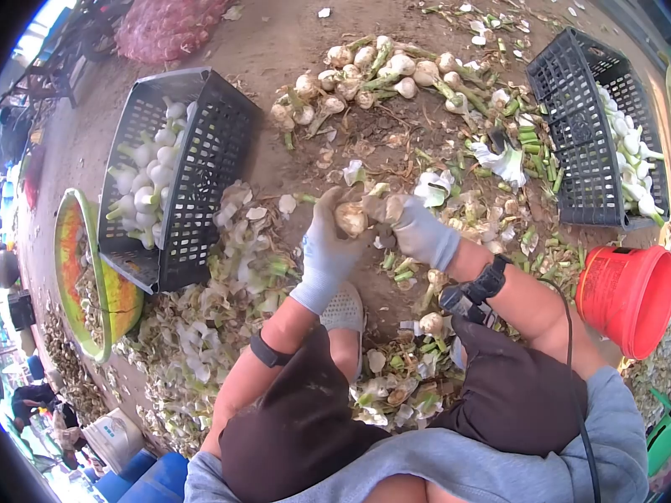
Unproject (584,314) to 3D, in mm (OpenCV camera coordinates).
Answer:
(655, 173, 427)

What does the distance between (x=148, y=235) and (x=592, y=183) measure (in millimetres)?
1030

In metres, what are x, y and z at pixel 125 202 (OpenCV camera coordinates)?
(-0.499, -0.112, 0.453)

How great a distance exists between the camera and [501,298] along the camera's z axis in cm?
28.5

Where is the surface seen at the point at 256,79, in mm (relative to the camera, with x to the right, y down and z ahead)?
(-221, -458, 558)

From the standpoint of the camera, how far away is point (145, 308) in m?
0.68

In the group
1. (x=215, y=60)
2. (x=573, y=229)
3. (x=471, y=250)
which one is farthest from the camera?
(x=215, y=60)

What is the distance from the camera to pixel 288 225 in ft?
1.89

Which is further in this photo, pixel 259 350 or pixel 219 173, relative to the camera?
pixel 219 173

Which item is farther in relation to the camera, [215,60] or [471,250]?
[215,60]

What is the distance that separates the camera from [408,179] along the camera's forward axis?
1.674 feet

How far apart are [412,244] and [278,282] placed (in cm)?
35.1

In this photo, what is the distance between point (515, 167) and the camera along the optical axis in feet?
1.46

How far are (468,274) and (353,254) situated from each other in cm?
15.4

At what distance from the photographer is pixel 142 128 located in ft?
1.54

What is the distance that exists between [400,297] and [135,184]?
2.213ft

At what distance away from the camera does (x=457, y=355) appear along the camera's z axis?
0.52 meters

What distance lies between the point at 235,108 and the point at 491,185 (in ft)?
1.92

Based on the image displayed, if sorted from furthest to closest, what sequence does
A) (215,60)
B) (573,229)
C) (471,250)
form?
(215,60), (573,229), (471,250)

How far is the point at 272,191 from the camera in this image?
575 millimetres

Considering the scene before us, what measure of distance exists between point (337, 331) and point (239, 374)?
262 millimetres

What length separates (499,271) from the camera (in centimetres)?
28.5
